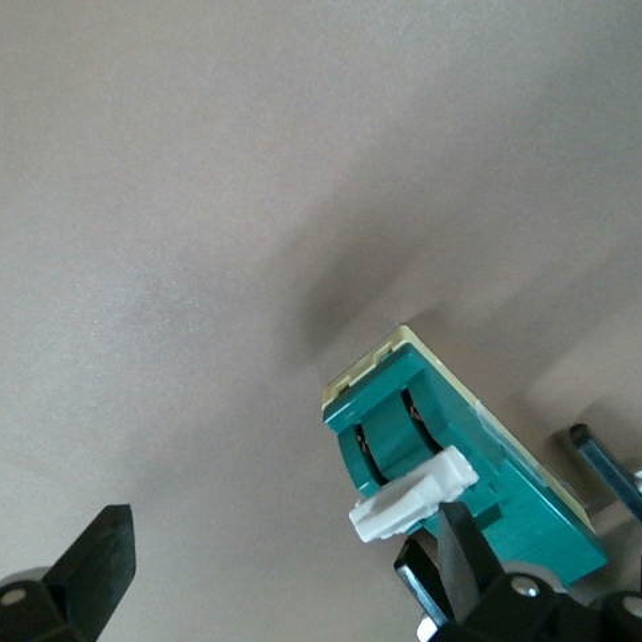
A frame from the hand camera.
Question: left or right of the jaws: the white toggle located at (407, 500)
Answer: Right.

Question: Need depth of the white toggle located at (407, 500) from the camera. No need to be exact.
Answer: Roughly 16 cm.

